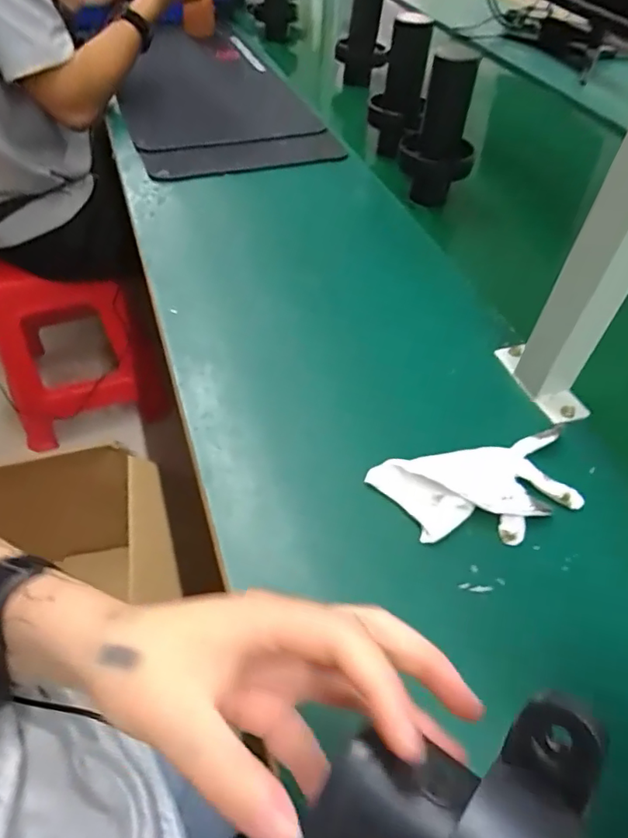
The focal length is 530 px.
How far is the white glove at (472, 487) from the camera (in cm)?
41.1
